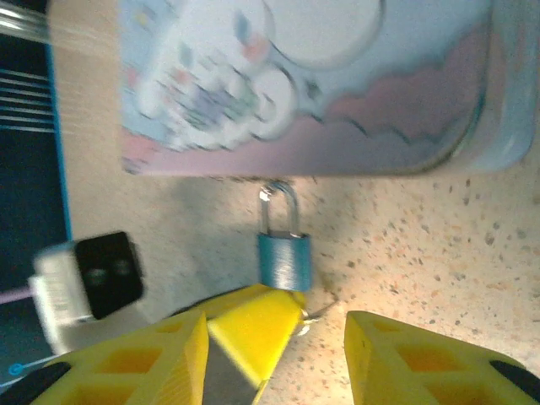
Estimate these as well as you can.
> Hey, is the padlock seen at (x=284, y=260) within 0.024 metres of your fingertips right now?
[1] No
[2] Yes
1
